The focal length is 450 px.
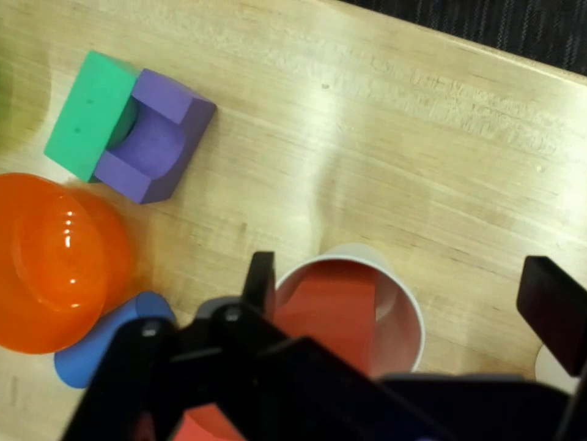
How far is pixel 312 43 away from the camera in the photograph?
0.290 metres

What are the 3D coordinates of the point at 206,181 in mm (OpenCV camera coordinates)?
(-60, -27, 318)

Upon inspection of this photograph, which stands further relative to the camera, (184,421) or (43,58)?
(43,58)

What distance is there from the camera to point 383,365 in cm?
23.1

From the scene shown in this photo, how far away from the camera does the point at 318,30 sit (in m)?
0.288

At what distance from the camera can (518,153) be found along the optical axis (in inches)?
10.71

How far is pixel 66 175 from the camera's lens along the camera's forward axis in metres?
0.342

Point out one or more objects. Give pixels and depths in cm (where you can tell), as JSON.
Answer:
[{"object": "orange bowl", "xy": [35, 263], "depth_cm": 34.8}, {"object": "white cup", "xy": [405, 312]}, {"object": "red block", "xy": [331, 312]}, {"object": "blue cylinder", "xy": [90, 350], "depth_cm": 30.4}, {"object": "purple block", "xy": [156, 142], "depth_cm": 29.9}, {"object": "green block", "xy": [93, 116], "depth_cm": 28.7}]

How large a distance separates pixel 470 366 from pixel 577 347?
188 mm

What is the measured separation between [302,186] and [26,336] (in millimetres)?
217

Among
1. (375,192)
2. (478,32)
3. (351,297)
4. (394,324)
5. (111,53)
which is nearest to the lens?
(351,297)

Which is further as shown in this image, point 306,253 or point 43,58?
point 43,58

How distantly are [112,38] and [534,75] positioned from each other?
0.915ft

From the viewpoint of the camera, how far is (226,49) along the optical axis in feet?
0.992

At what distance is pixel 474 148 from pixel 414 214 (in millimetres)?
55

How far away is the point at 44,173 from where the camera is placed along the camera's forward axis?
0.344 m

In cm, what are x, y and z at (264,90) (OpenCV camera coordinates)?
(-1.9, -8.7, 30.1)

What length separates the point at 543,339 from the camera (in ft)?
0.460
